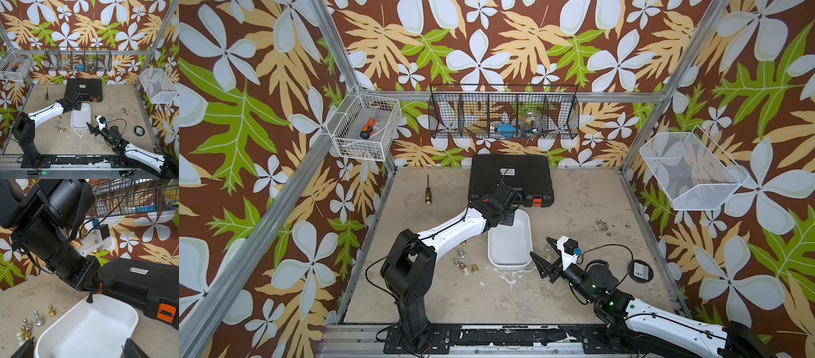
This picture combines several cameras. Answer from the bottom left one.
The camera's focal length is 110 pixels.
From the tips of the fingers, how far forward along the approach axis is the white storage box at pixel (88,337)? Around 6.2 in.
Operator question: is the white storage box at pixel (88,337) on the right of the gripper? Yes.
